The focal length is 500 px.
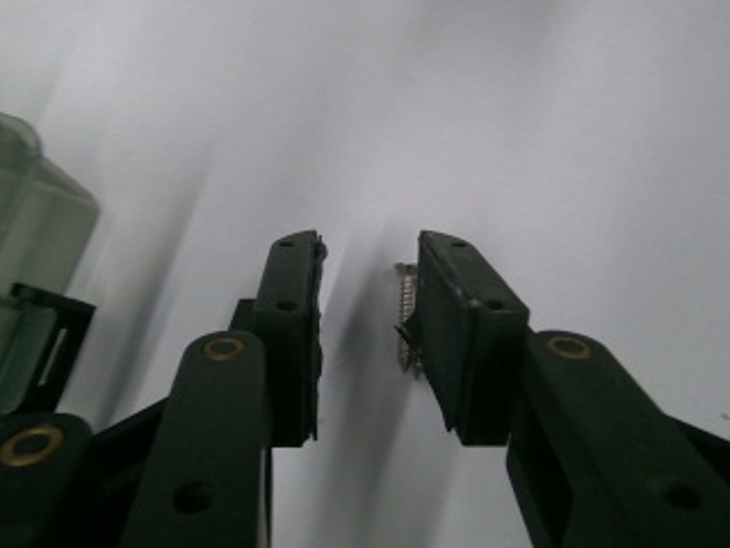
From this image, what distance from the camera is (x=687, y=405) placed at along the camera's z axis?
12.1cm

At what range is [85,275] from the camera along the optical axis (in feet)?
0.384

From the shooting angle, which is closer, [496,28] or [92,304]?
[92,304]

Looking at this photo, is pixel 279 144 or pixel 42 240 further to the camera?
pixel 279 144

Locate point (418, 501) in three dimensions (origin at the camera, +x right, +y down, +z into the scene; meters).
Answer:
(0.012, 0.051, 0.112)

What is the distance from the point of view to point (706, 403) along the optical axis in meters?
0.121

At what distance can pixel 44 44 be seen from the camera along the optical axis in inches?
5.04

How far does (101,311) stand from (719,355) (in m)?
0.150

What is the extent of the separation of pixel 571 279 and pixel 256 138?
87mm

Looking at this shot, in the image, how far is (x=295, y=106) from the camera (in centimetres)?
12.9

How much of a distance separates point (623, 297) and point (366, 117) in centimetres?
7.9

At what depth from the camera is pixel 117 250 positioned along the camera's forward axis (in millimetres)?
119

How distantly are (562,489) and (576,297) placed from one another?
0.069 m

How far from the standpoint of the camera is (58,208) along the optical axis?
3.99 inches

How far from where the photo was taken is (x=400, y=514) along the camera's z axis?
112mm

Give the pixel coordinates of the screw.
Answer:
(407,311)

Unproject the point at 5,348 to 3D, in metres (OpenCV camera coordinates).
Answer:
(-0.065, 0.013, 0.085)
